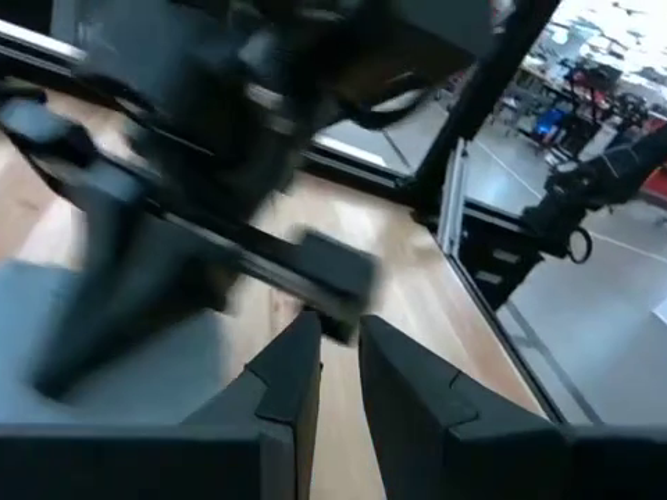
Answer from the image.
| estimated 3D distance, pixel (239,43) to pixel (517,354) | 381 millimetres. |
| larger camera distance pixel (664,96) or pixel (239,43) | Pixel (664,96). |
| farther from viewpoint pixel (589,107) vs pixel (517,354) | Pixel (589,107). |
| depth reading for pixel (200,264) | 184 millimetres. |
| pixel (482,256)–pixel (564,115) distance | 3665 millimetres. |
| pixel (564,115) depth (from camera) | 3749 millimetres. |
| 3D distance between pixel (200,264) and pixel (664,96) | 4356 millimetres. |
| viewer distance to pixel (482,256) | 652 millimetres. |
